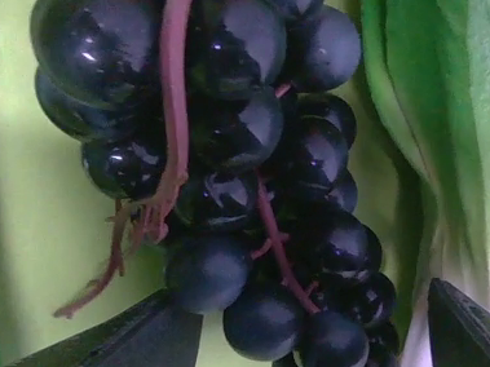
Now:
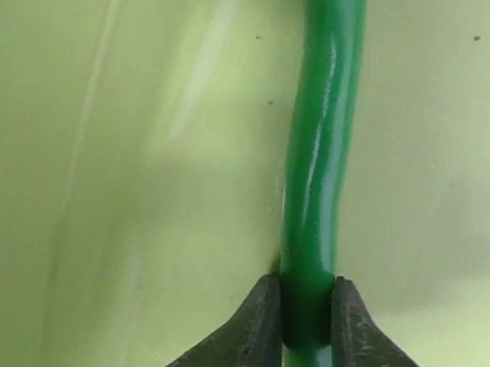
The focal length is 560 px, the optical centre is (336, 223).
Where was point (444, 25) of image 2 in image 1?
out of view
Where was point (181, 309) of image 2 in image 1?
out of view
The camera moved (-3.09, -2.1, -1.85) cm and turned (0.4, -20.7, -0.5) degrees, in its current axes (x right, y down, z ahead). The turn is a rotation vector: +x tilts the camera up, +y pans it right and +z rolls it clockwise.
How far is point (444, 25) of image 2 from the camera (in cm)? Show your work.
In image 1: out of view, so can't triangulate
Depth by eye ≈ 13.1 cm
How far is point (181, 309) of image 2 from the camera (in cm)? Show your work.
In image 1: out of view, so can't triangulate
Depth by eye ≈ 14.6 cm
